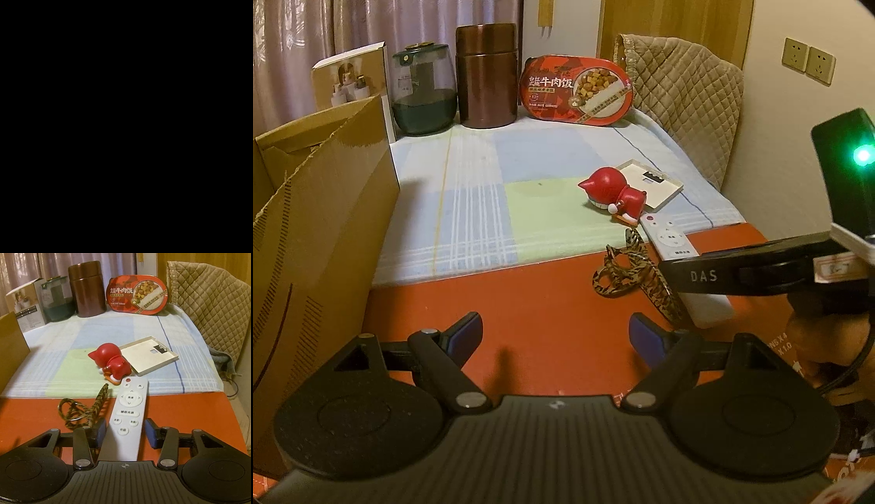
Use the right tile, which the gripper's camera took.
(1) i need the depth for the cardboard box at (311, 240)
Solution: Looks like 5.1in.
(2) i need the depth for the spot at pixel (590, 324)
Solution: Looks like 8.3in.
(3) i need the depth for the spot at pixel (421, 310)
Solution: Looks like 8.2in.
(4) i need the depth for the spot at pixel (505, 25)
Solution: Looks like 14.9in.
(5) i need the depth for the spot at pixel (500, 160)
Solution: Looks like 15.3in.
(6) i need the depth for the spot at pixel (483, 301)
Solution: Looks like 8.7in.
